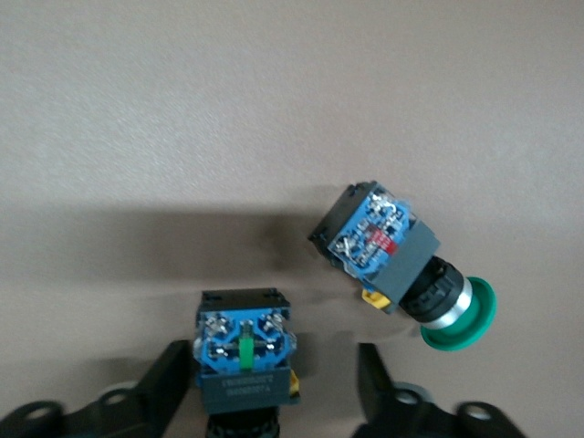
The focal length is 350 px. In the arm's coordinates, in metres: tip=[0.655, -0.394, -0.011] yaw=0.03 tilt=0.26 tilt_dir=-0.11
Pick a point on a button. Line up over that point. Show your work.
Button: at (247, 350)
Spot straight below the gripper: (272, 356)
Gap right in the image ≈ -0.015 m
Gap up in the image ≈ 0.022 m
Image right, in the arm's axes = (cos(yaw), sin(yaw)) = (cos(0.03), sin(0.03)) = (1.000, 0.030)
Image up, in the arm's axes = (-sin(yaw), cos(yaw)) = (-0.030, 1.000)
Move = gap right × image right + gap up × image up = -0.015 × (1.000, 0.030) + 0.022 × (-0.030, 1.000) = (-0.016, 0.022) m
Target = tip + move = (0.655, -0.394) + (-0.016, 0.022) = (0.639, -0.372) m
Length of the move = √((-0.016)² + 0.022²) = 0.027 m
Lined up already (within 0.02 m)? 0.027 ≥ 0.02, so no
